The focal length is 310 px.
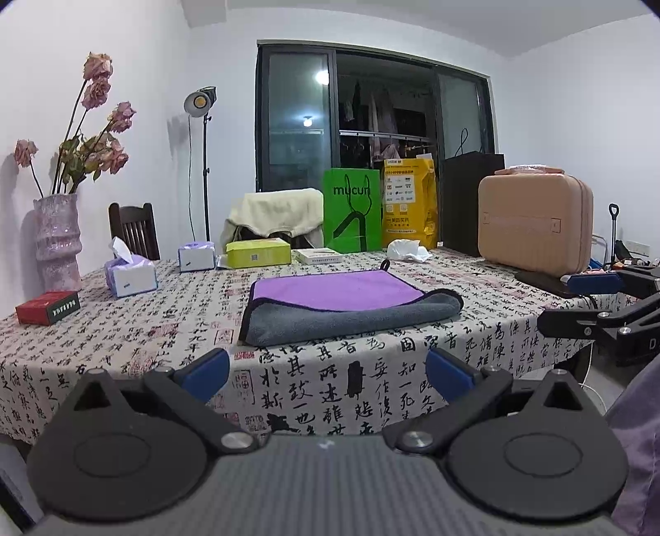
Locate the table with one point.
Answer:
(124,330)

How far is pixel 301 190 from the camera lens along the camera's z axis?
5.929 ft

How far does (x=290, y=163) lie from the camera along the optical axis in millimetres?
2428

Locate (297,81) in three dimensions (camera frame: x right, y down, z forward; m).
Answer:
(-0.267, -1.646, 2.237)

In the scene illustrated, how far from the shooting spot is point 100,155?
53.7 centimetres

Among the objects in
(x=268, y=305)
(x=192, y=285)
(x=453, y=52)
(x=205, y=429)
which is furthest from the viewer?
(x=453, y=52)

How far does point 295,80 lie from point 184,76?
36.81 inches

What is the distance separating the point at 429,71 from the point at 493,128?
89.7 centimetres

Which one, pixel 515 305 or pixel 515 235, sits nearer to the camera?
pixel 515 305

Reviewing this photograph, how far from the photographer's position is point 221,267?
2.622 feet

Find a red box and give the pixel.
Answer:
[48,307]

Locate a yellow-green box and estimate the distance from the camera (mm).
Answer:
[258, 252], 800 mm

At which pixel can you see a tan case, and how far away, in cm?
[536, 225], 58.4 cm

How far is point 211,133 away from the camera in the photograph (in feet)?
6.672

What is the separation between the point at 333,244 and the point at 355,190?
0.618 ft

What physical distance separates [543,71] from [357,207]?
329.1 cm

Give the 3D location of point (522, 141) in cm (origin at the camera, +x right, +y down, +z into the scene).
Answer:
(215.3, -148.2, 269.6)

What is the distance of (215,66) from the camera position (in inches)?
76.02

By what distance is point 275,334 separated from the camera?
1.118 feet

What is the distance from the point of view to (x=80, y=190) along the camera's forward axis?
0.747 metres

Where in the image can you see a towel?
[342, 305]

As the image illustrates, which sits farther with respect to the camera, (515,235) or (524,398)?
(515,235)
